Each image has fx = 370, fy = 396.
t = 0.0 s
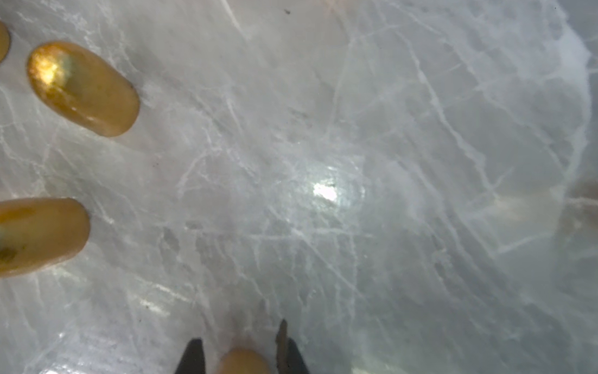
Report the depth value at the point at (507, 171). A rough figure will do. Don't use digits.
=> one hundred twenty-seven millimetres
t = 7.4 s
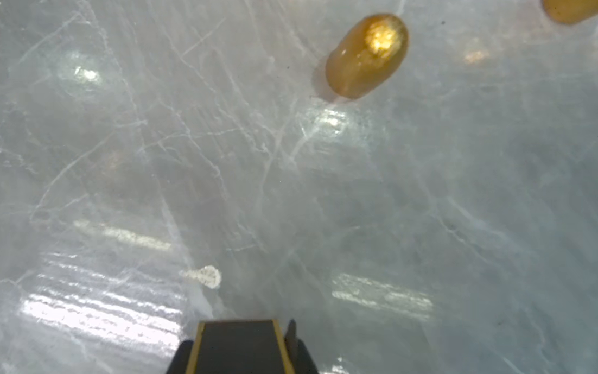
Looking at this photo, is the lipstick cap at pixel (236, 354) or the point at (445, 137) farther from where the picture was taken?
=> the point at (445, 137)
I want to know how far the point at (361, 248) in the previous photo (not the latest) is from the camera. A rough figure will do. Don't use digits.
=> one hundred twenty-one millimetres
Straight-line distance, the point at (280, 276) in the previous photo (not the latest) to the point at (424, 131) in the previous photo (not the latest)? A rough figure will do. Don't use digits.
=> sixty-three millimetres
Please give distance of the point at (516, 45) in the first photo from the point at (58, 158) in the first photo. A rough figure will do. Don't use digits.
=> one hundred fifty-five millimetres
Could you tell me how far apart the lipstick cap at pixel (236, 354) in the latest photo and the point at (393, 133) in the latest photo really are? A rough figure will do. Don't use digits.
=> ninety millimetres
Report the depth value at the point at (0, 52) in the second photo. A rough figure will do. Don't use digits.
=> one hundred twenty-one millimetres
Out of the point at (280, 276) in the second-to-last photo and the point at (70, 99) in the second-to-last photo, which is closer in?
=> the point at (70, 99) in the second-to-last photo
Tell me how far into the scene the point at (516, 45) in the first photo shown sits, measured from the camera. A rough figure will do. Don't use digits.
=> one hundred twenty-nine millimetres
